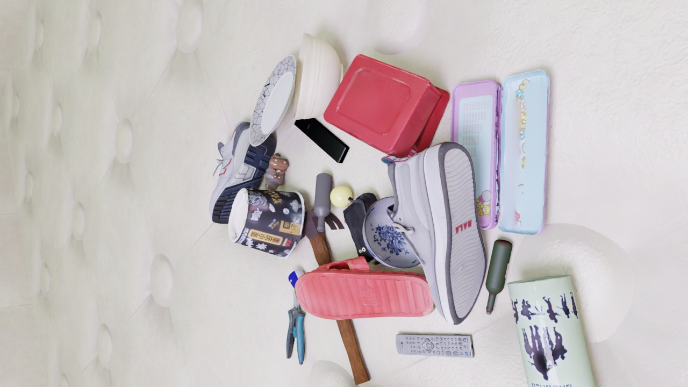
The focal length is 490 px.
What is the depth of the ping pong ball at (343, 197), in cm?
87.8
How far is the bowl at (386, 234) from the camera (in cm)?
76.5
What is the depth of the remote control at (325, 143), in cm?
93.7
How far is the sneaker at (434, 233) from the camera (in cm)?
69.2
